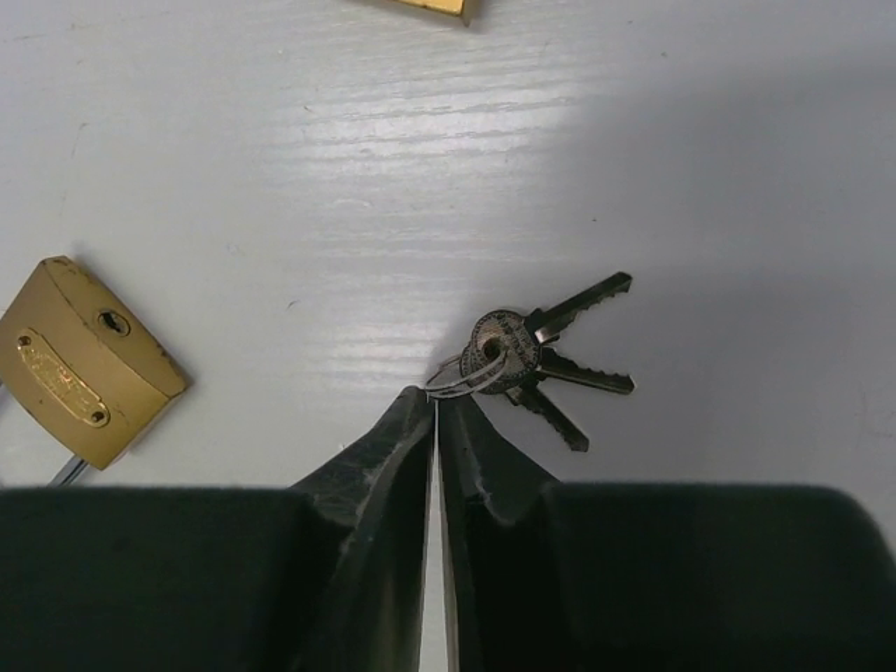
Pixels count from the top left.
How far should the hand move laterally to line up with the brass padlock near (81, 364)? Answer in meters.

That's 0.108 meters to the left.

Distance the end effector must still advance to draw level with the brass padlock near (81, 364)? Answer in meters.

Around 0.017 meters to go.

